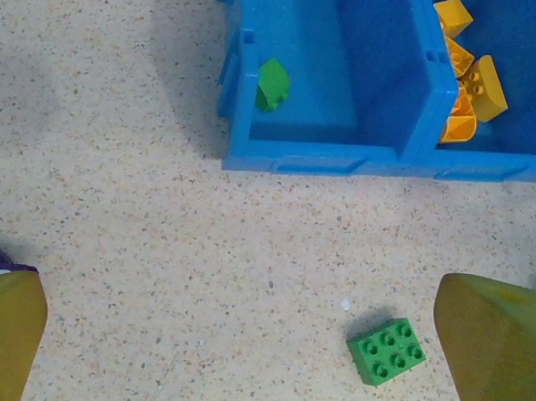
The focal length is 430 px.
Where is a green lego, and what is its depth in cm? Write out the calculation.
Pixel: (388, 351)
Opposite edges: (356, 365), (416, 339)
Size in the image = √((416 − 356)² + (365 − 339)²) = 65 px
Physical size ≈ 5.1 cm
Depth = focal length × physical size ÷ size in the image = 430 × 5.1 ÷ 65 = 33.7 cm
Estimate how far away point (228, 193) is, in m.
0.37
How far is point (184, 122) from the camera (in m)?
0.39
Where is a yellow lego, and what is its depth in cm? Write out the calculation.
Pixel: (481, 81)
Opposite edges: (474, 64), (495, 115)
Size in the image = √((495 − 474)² + (115 − 64)²) = 55 px
Physical size ≈ 5.7 cm
Depth = focal length × physical size ÷ size in the image = 430 × 5.7 ÷ 55 = 44.6 cm
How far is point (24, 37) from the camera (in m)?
0.39
